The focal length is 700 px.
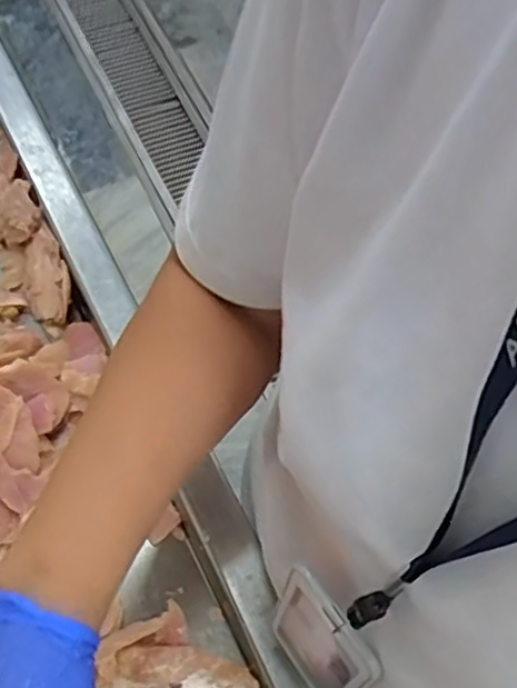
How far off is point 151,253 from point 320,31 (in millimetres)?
1487

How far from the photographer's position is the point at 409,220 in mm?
237

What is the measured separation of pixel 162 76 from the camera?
2021mm

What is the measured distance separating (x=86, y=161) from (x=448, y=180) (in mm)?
1731

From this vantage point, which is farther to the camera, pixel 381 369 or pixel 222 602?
pixel 222 602

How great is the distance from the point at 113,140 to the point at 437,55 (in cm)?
178.8

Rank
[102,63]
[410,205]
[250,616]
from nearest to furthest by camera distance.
[410,205] → [250,616] → [102,63]

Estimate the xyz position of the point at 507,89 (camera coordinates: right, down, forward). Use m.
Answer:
(0.063, -0.063, 0.205)

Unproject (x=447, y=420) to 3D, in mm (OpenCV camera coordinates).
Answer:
(61, 27, 239)

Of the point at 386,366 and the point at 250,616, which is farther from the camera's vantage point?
the point at 250,616

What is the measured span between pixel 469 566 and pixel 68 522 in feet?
0.60

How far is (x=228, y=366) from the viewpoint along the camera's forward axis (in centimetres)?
38.5

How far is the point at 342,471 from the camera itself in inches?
11.05

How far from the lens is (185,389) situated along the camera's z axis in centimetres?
37.4

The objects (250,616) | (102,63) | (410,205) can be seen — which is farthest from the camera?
(102,63)

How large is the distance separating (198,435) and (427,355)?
16.2cm

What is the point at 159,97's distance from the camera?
199.5cm

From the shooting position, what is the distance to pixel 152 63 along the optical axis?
2.05 metres

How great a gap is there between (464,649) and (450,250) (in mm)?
143

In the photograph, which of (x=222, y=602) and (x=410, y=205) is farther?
(x=222, y=602)

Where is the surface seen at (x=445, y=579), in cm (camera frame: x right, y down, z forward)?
(6.6, 8.6, 25.2)

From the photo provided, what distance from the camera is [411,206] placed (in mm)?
235

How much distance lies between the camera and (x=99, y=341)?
1.930ft
